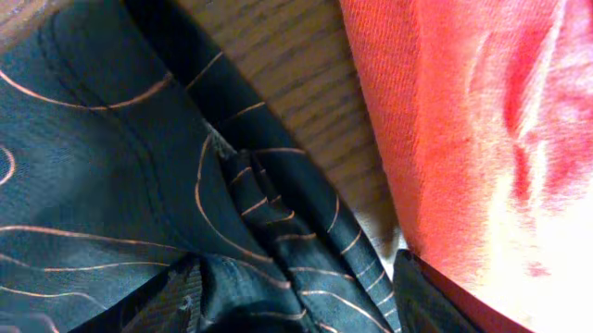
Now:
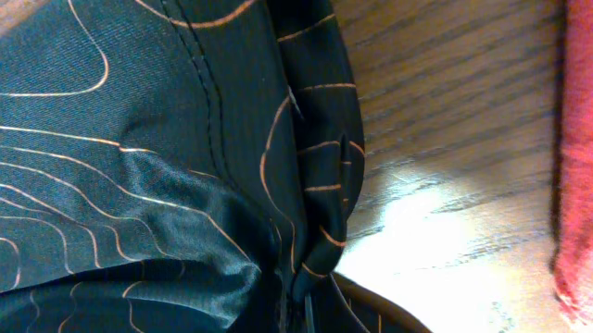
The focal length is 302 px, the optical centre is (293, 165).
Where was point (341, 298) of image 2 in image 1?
on the gripper
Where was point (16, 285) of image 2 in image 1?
out of view
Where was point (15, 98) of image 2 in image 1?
out of view
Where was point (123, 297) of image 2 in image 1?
out of view
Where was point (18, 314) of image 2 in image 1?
out of view
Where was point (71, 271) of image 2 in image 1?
out of view
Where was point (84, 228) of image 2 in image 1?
out of view
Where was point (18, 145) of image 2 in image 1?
out of view
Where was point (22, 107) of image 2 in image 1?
out of view
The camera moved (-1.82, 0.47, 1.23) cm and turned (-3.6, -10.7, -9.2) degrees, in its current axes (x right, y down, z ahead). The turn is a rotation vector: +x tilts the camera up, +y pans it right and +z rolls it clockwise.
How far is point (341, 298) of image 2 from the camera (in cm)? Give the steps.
Same point in image 1: it moves with the camera, so can't triangulate
Depth: about 6.4 cm
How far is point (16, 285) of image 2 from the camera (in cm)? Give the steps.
Same point in image 1: out of view, so can't triangulate
Depth: about 12.8 cm
